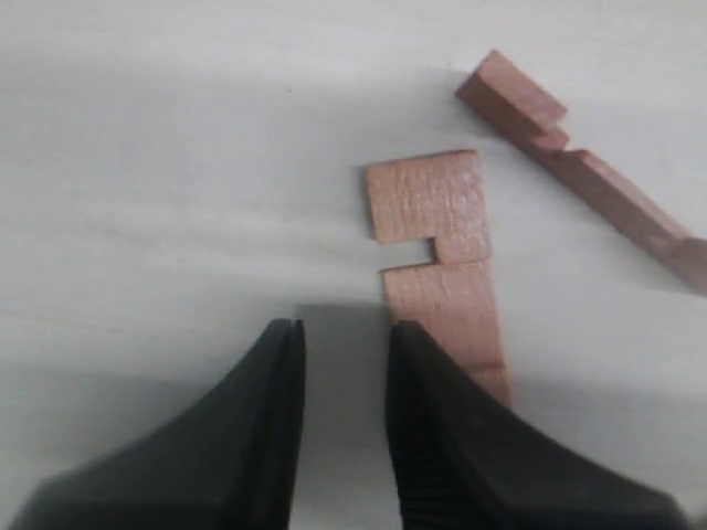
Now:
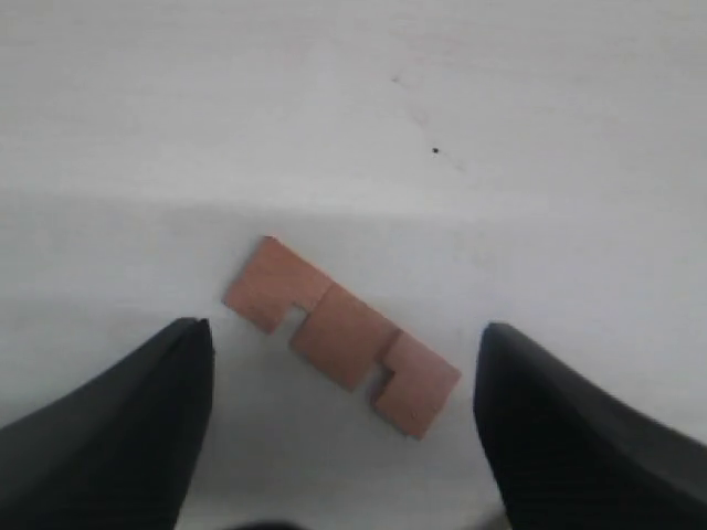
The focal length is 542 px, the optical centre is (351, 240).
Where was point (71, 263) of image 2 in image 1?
[236, 126]
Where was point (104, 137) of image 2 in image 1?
out of view
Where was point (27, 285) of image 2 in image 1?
[184, 152]
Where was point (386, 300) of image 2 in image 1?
[657, 194]
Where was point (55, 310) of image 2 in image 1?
[219, 186]
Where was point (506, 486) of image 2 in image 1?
on the gripper
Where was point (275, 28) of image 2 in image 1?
out of view
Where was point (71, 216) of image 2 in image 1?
[235, 63]
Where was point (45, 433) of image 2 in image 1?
on the gripper
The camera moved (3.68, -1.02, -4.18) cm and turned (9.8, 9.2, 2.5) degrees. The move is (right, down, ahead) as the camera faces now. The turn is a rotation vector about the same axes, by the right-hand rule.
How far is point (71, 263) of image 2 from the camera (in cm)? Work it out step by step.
Match in image 1: (236, 126)
Lens distortion: small
Corrected for the turn = (236, 126) rotated by (-9.8, -9.2, -2.5) degrees = (141, 224)
Disparity in x = 141 - 71 = 70 px
Pixels from centre = 141 - 351 = -210 px
Depth = (focal length * move right - pixels from centre * move ahead) / disparity = (542 * 3.68 - (-210) * (-4.18)) / 70 = (1994.56 - 877.8) / 70 = 1116.76 / 70 = 16.0 cm
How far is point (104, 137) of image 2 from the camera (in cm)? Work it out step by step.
Match in image 1: out of view, so can't triangulate
Depth by eye: about 16.9 cm
